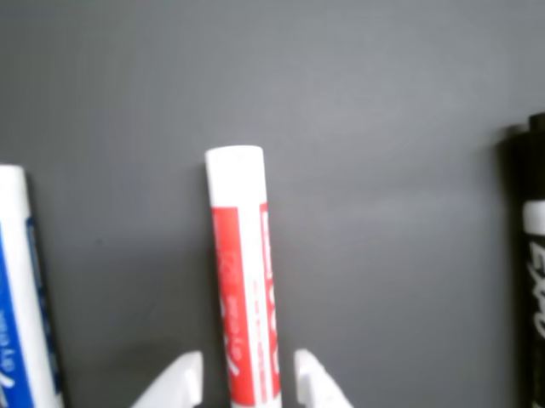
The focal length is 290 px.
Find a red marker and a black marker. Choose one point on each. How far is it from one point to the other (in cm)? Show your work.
Red marker: at (245, 293), depth ≈ 8.7 cm
Black marker: at (536, 273), depth ≈ 9.2 cm
Difference across the image ≈ 9.1 cm
Depth difference = 9.2 - 8.7 = 0.5 cm
Straight-line distance = √(difference across the image² + depth difference²) = √(9.1² + 0.5²) = 9.1 cm
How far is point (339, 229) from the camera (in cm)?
10.3
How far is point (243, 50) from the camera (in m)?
0.101
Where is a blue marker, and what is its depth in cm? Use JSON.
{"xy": [21, 298], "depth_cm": 9.2}
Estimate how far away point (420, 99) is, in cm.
9.9
